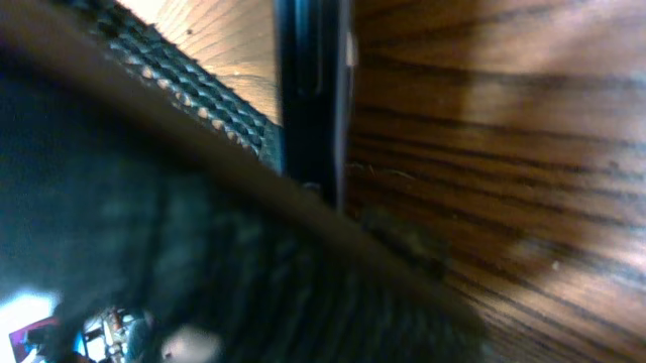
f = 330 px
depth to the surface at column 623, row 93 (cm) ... 5.2
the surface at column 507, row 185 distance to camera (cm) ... 6.8
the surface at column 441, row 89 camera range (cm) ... 7.7
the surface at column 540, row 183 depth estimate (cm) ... 6.3
